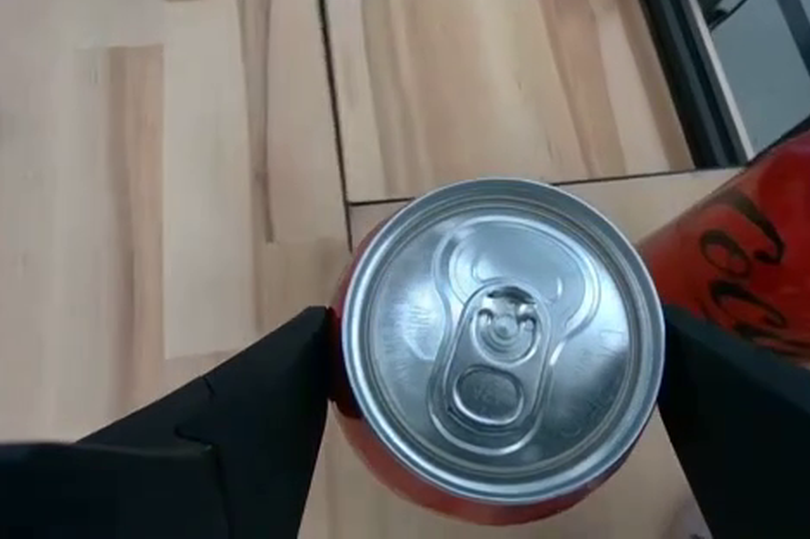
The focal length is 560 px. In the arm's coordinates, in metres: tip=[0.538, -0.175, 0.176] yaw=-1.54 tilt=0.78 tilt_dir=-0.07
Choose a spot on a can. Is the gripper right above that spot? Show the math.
Can: pixel (501, 329)
Where the gripper would land: (499, 326)
Gap right in the picture: about -0.002 m
Gap up in the picture: about -0.003 m
Picture right, in the arm's axes = (cos(yaw), sin(yaw)) = (cos(-1.54), sin(-1.54)) = (0.031, -1.000)
Picture up, in the arm's axes = (-sin(yaw), cos(yaw)) = (1.000, 0.031)
Move = gap right * picture right + gap up * picture up = -0.002 * (0.031, -1.000) + (-0.003) * (1.000, 0.031) = (-0.003, 0.002) m
Goal = tip + move = (0.538, -0.175) + (-0.003, 0.002) = (0.535, -0.173) m
Length of the move = sqrt((-0.003)^2 + 0.002^2) = 0.004 m
Lined up (within 0.02 m)? 0.004 < 0.02, so yes
